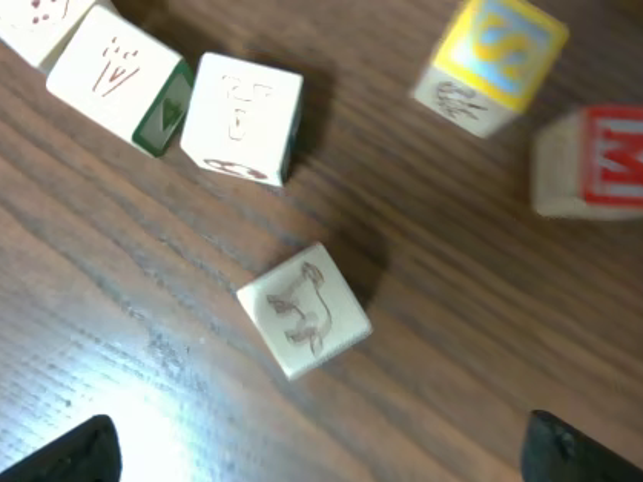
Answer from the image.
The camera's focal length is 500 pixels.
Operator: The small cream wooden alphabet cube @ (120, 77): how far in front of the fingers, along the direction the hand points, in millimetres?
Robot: 82mm
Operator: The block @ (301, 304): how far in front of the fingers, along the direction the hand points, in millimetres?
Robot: 58mm
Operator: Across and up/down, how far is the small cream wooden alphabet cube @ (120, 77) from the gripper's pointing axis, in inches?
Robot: left: 2.2in, up: 2.5in
